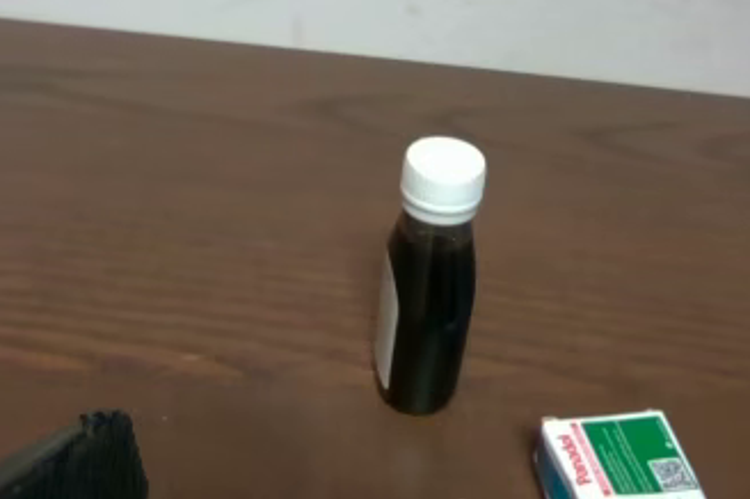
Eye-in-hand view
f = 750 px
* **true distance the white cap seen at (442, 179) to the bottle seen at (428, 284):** 4 centimetres
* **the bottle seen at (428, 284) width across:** 3 centimetres
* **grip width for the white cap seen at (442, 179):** 3 centimetres
